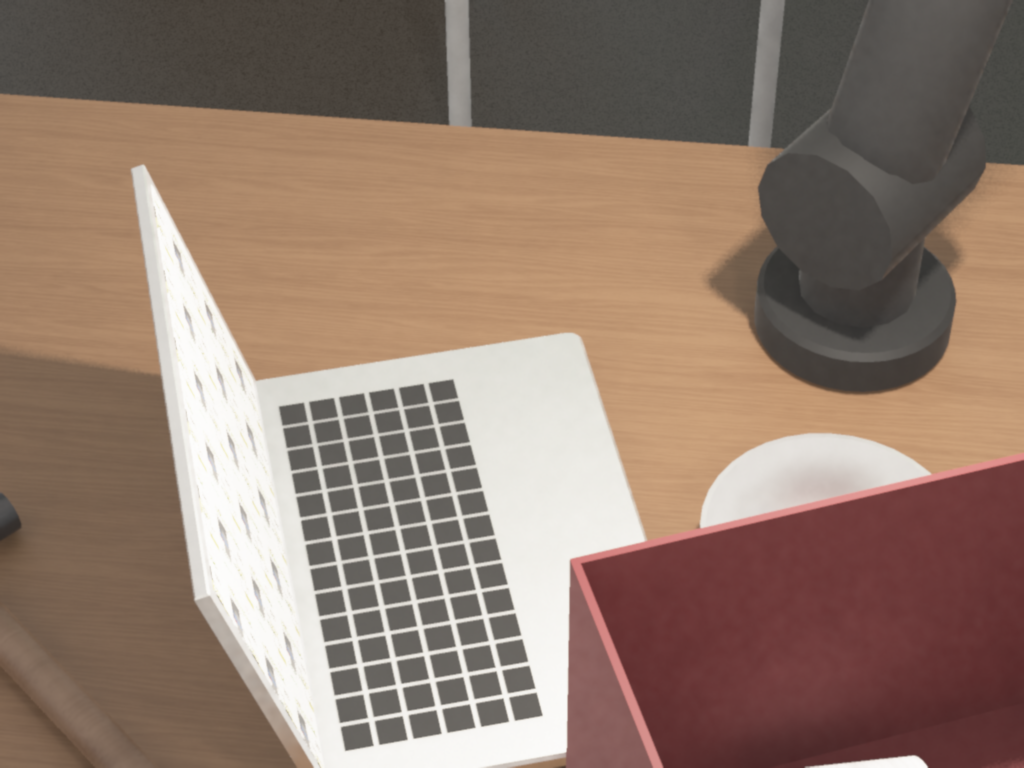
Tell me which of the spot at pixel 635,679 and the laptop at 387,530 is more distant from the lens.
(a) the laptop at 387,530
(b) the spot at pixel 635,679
(a) the laptop at 387,530
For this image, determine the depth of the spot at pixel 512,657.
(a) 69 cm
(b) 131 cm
(b) 131 cm
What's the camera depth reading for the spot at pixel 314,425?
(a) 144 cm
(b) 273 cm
(a) 144 cm
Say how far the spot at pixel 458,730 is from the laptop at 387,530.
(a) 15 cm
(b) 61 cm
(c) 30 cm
(a) 15 cm
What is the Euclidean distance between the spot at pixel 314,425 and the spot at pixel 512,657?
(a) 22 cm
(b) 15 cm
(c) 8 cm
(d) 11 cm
(a) 22 cm
